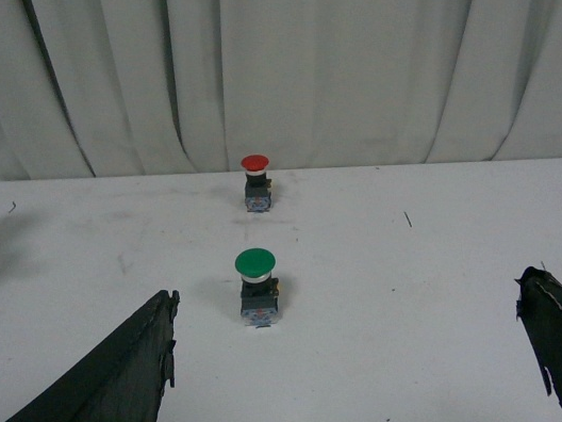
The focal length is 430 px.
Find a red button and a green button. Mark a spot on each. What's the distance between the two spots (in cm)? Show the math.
Red button: at (254, 162), depth: about 61.5 cm
Green button: at (254, 263), depth: about 41.7 cm
Difference in the image plane: about 11.7 cm
Depth difference = 61.5 - 41.7 = 19.8 cm
Total distance = sqrt(difference in the image plane^2 + depth difference^2) = sqrt(11.7^2 + 19.8^2) = 23.0 cm
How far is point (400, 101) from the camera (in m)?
0.678
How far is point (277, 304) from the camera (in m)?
0.479
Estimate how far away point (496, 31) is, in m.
0.609
